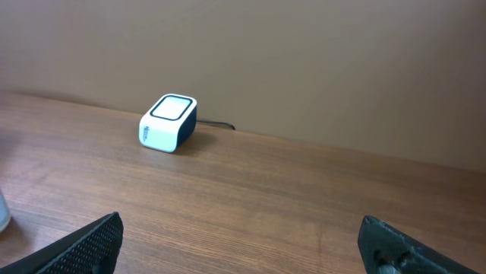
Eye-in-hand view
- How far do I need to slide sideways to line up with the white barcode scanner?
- 14.9 centimeters left
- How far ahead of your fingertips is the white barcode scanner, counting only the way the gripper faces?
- About 39.0 centimeters
